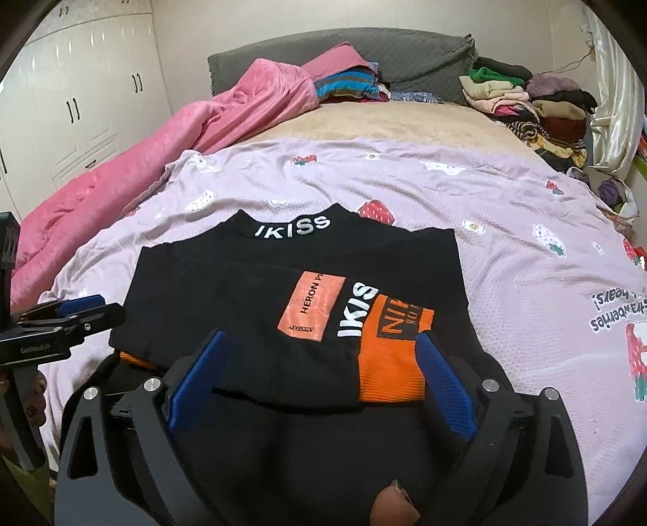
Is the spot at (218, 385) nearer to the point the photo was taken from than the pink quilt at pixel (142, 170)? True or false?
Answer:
True
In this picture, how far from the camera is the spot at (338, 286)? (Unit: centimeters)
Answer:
22.1
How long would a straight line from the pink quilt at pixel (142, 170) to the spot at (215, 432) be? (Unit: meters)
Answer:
0.663
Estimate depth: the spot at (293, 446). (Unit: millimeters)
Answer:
135
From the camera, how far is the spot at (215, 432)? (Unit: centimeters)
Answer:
14.1
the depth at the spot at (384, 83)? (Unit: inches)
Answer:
55.4
